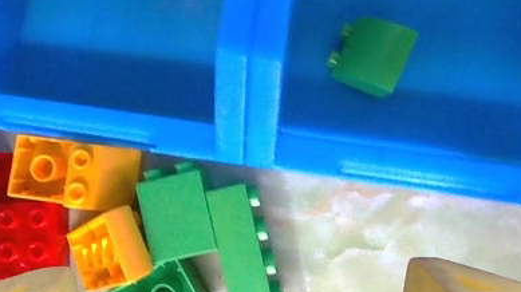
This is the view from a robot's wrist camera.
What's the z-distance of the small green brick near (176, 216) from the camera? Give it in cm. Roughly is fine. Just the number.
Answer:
25
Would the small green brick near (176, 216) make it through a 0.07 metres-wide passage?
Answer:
yes
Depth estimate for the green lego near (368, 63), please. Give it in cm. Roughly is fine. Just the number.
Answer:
25
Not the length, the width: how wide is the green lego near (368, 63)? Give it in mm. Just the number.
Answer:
33
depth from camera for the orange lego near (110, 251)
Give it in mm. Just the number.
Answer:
242
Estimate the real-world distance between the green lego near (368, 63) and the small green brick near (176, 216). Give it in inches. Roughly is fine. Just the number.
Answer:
5
